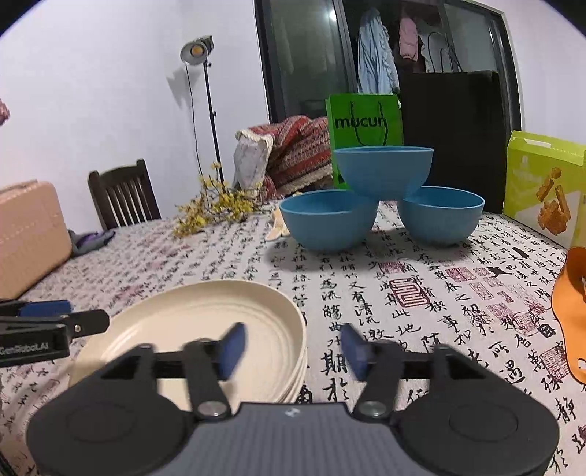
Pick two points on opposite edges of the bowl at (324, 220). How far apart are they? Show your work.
True span ≈ 12.4 cm
Edges: (284, 220), (374, 220)
Apparent span = 374 - 284 = 90 px
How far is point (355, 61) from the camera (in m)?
2.112
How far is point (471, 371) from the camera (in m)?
0.068
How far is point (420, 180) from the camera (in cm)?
32.3
